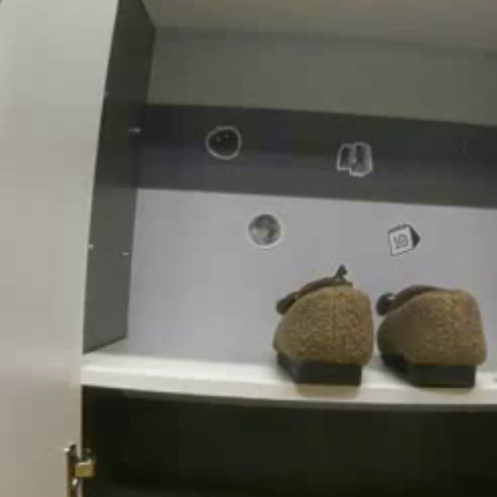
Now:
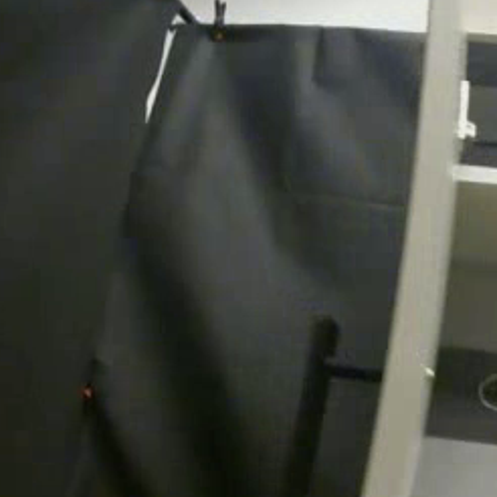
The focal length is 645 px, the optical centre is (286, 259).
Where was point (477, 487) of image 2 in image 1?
[214, 236]
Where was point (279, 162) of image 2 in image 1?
out of view
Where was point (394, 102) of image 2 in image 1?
out of view
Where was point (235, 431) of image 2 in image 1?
hidden
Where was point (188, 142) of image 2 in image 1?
out of view
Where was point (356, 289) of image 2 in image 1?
hidden
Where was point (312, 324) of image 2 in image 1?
hidden
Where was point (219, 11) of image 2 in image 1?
out of view
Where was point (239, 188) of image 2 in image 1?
out of view
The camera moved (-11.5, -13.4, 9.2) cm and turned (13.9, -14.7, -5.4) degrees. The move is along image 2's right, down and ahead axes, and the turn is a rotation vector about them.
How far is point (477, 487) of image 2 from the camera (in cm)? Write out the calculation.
In image 1: (214, 236)
Lens distortion: too large to triangulate
Depth by eye ≈ 69.4 cm
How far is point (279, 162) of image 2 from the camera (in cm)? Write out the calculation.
In image 1: out of view, so can't triangulate
Depth by eye ≈ 108.2 cm
